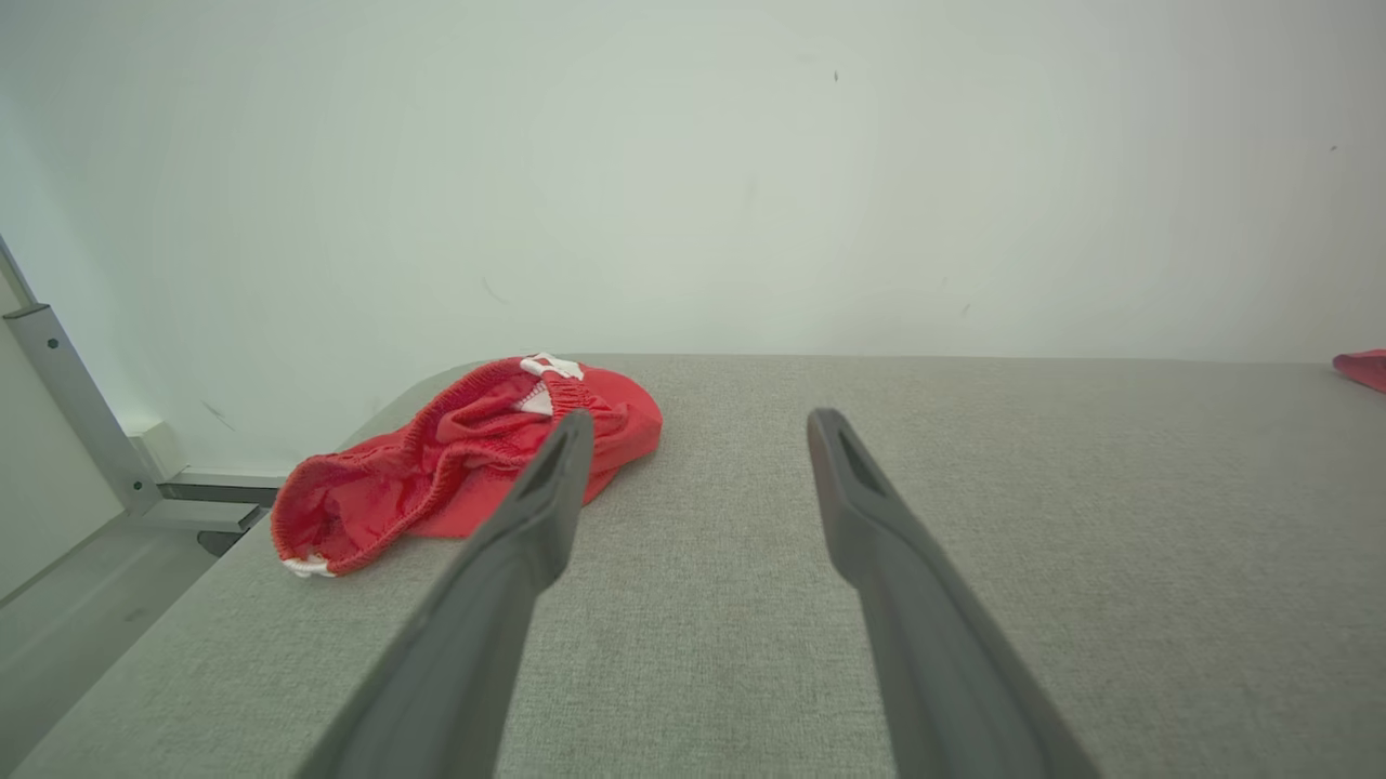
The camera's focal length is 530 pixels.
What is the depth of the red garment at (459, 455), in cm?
29.0
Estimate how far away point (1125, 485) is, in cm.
30.1
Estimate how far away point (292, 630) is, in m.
0.25
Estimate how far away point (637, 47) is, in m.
0.53
